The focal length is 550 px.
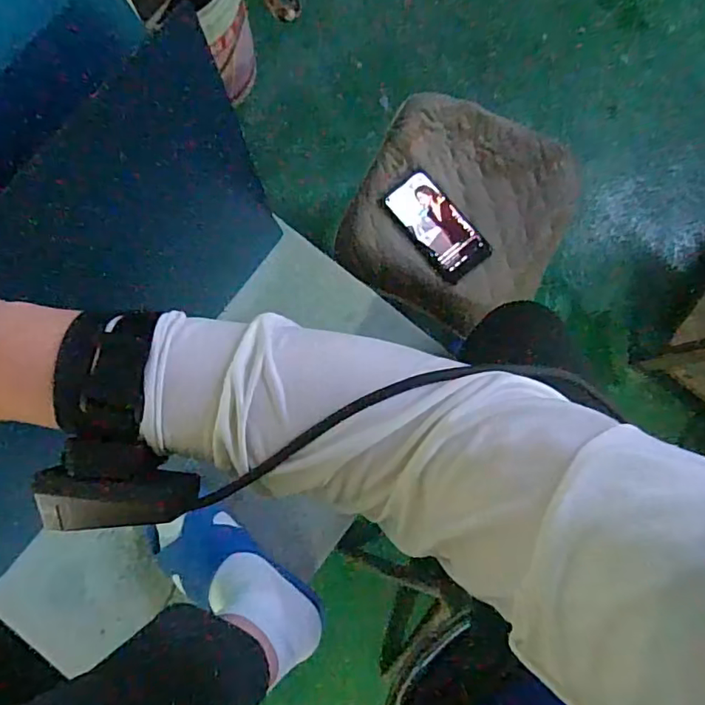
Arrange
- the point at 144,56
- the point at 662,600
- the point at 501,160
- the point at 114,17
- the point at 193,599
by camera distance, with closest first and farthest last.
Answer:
the point at 662,600 → the point at 114,17 → the point at 144,56 → the point at 193,599 → the point at 501,160

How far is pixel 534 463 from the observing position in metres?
0.20

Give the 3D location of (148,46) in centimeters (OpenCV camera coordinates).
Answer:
(-17.9, -26.8, 48.2)

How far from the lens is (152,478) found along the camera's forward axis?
0.902 ft

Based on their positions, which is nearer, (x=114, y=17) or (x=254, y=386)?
(x=254, y=386)

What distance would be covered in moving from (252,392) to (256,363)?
14mm

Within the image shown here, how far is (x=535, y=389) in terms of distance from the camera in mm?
241

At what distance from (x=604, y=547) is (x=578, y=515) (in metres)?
0.01

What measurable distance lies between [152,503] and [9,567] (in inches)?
21.34

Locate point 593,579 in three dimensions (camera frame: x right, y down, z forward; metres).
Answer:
(0.075, 0.070, 0.171)

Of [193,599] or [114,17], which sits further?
[193,599]

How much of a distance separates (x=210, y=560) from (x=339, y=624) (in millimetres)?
168

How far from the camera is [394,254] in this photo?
0.81m

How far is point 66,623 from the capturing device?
26.30 inches

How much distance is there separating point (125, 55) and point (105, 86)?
3.1cm

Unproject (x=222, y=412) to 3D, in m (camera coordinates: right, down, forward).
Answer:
(-0.058, 0.027, 0.245)

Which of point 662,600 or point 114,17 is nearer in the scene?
point 662,600

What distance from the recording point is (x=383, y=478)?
0.809 feet

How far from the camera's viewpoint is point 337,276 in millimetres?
716

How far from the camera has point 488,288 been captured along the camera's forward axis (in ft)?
2.66

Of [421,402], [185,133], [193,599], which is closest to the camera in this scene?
[421,402]

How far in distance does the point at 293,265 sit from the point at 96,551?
434mm

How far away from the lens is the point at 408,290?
808 mm
